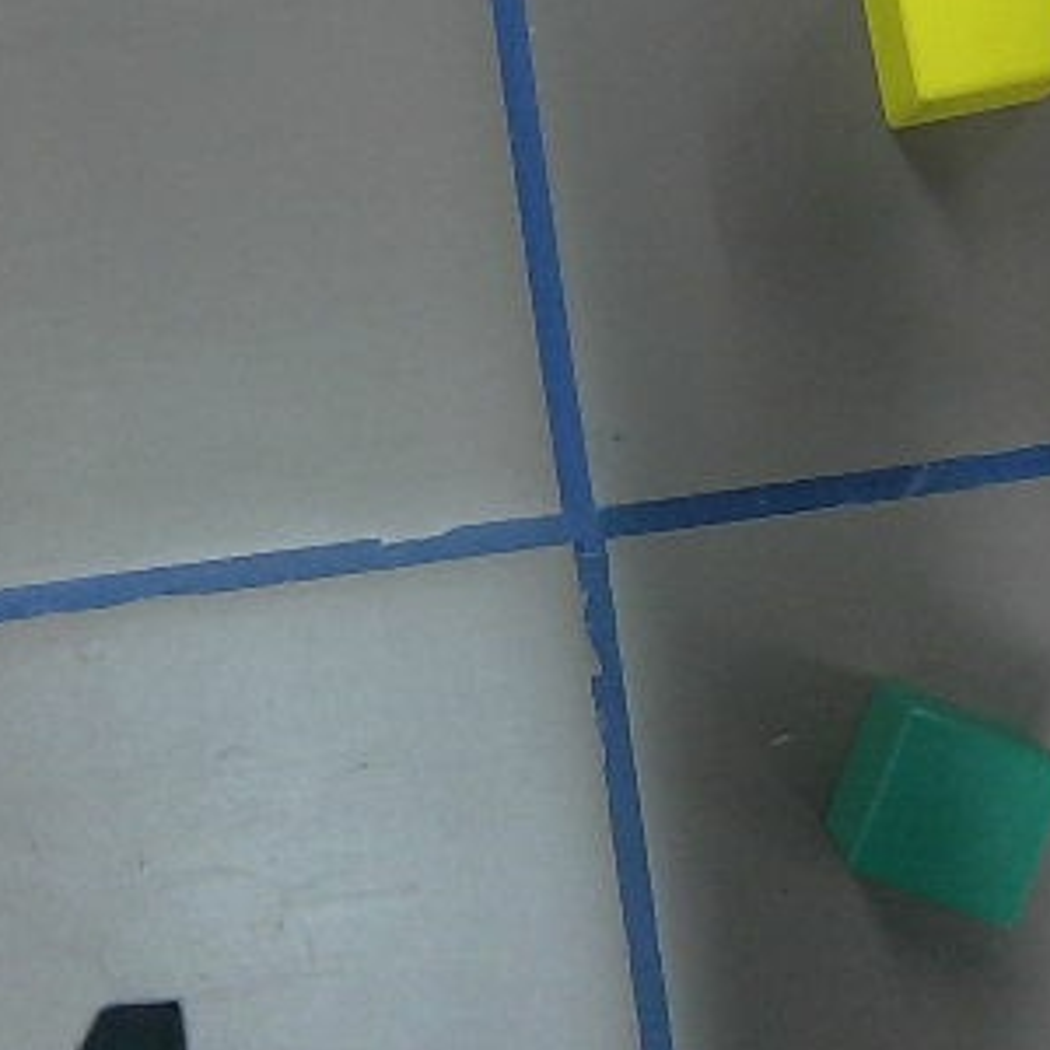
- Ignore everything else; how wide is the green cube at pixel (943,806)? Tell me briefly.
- Best guess: 58 millimetres.
